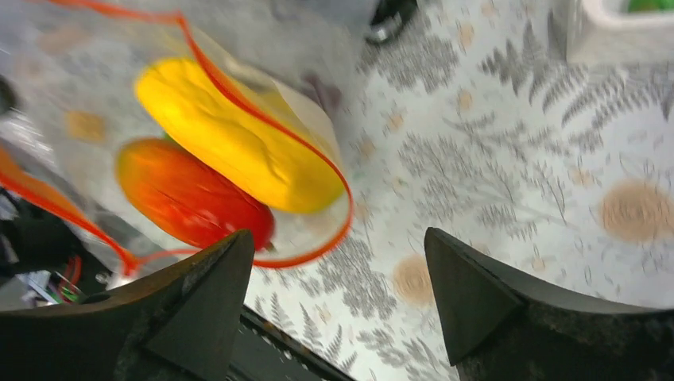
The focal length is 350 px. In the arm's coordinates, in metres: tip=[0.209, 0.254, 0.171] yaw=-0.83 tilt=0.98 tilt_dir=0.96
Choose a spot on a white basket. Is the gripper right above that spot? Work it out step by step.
White basket: at (613, 36)
Where the gripper would land: (398, 226)
Offset right in the picture ≈ 0.144 m
Offset up in the picture ≈ 0.119 m
Picture right, in the arm's axes = (cos(yaw), sin(yaw)) = (cos(-0.83), sin(-0.83)) = (0.675, -0.738)
Picture up, in the arm's axes = (-sin(yaw), cos(yaw)) = (0.738, 0.675)
Move = offset right × picture right + offset up × picture up = 0.144 × (0.675, -0.738) + 0.119 × (0.738, 0.675) = (0.185, -0.026) m
Goal = tip + move = (0.209, 0.254) + (0.185, -0.026) = (0.394, 0.228) m
Distance to move = √(0.185² + (-0.026)²) = 0.187 m
Lined up (within 0.02 m)? 0.187 ≥ 0.02, so no
